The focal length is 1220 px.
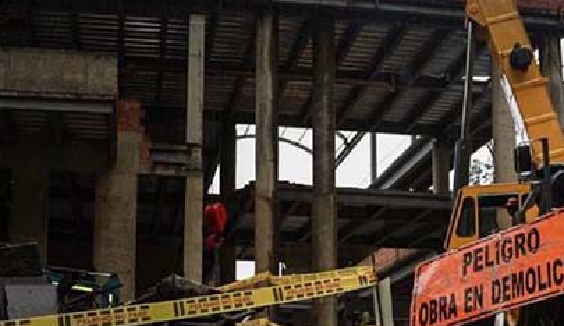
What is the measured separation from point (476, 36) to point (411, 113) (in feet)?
40.7

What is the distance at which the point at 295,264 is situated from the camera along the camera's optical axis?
3411 cm

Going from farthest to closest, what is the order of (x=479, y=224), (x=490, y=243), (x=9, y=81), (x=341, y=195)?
(x=341, y=195) > (x=9, y=81) > (x=479, y=224) > (x=490, y=243)

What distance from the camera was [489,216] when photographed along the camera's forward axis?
1620cm

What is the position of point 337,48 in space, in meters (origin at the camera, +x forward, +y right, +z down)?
(26.09, 1.19, -2.46)

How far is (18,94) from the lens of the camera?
19.9 m

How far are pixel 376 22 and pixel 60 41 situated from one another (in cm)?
679

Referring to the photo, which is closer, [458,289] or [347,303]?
[458,289]

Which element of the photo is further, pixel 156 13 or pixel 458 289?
pixel 156 13

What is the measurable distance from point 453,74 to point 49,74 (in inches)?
421

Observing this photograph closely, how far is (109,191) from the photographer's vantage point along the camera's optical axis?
872 inches

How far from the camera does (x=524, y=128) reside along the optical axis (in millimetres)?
15969

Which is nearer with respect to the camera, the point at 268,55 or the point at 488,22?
the point at 488,22

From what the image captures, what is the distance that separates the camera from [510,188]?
16.3 meters

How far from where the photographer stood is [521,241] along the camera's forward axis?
8.05 metres

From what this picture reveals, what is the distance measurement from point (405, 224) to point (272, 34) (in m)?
7.83

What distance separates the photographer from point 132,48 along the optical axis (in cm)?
2623

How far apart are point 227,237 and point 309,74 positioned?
422 centimetres

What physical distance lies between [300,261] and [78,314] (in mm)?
26358

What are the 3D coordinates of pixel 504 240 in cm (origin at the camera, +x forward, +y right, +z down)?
(818, 149, 52)

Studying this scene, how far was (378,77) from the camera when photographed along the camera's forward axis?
90.5 ft

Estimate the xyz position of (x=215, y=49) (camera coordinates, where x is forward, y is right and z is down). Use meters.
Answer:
(26.12, -1.43, -2.42)

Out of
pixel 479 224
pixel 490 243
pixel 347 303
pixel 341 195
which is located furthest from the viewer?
pixel 347 303
